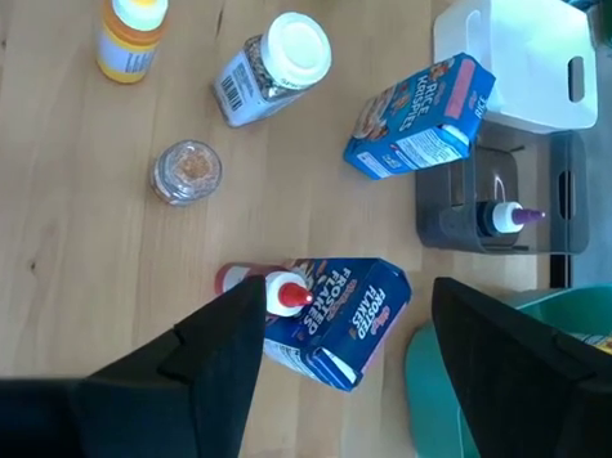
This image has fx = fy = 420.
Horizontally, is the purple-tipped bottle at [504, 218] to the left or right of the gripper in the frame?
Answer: Right.
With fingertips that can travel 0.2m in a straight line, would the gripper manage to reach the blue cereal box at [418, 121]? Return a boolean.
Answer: False
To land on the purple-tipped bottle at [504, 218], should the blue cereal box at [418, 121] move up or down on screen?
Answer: Down.
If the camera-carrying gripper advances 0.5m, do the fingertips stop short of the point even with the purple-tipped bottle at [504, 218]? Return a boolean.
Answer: False
